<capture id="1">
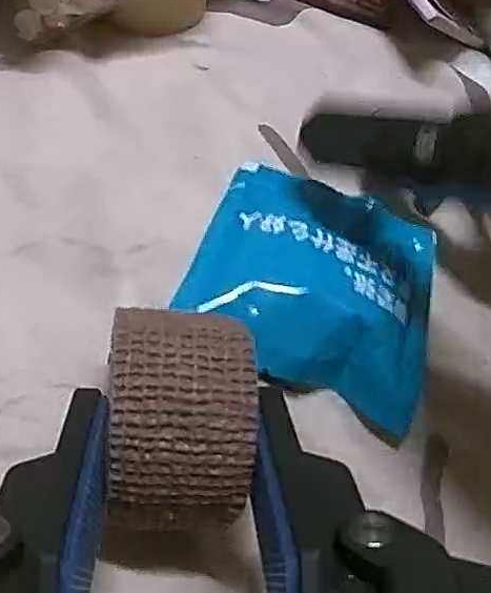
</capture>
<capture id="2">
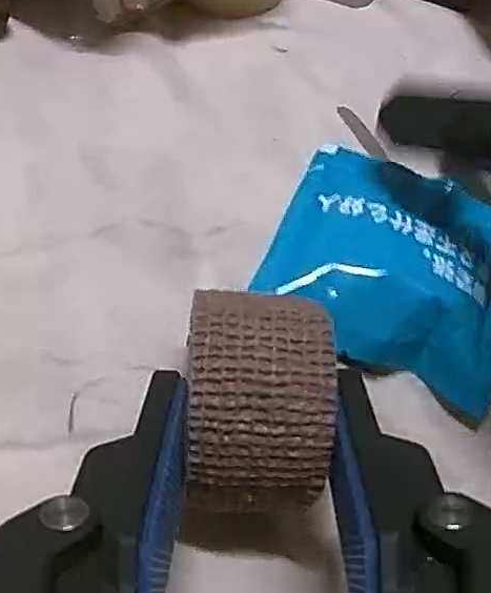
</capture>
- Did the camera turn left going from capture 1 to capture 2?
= yes
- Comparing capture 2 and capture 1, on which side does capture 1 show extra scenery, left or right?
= right
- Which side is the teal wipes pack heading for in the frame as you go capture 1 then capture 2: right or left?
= right
